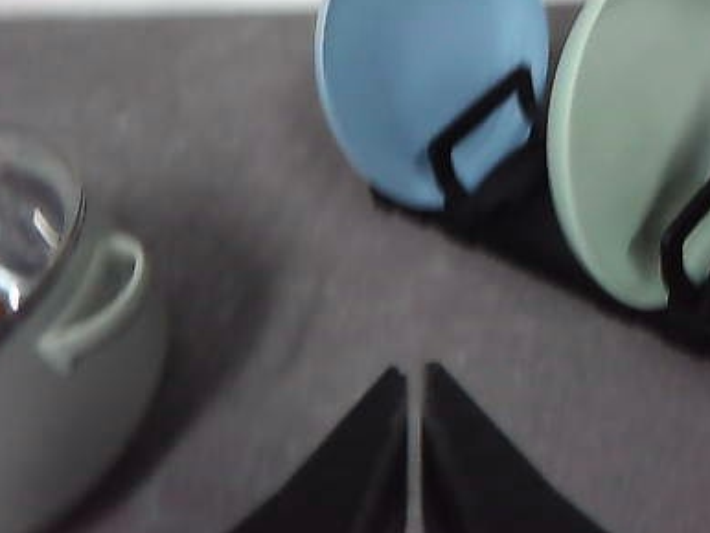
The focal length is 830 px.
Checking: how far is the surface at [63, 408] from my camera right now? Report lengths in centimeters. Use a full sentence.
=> The z-distance from the camera to the surface at [63, 408] is 43.0 centimeters.
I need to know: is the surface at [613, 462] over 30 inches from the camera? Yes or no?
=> no
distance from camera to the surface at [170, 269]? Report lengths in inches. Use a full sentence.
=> The z-distance from the camera to the surface at [170, 269] is 24.0 inches.
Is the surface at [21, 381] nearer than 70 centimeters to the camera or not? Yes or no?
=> yes
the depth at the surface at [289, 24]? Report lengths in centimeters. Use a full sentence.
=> From where the picture was taken, the surface at [289, 24] is about 82.9 centimeters away.
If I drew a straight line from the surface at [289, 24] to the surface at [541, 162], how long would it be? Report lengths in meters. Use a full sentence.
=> The actual distance between the surface at [289, 24] and the surface at [541, 162] is close to 0.369 meters.
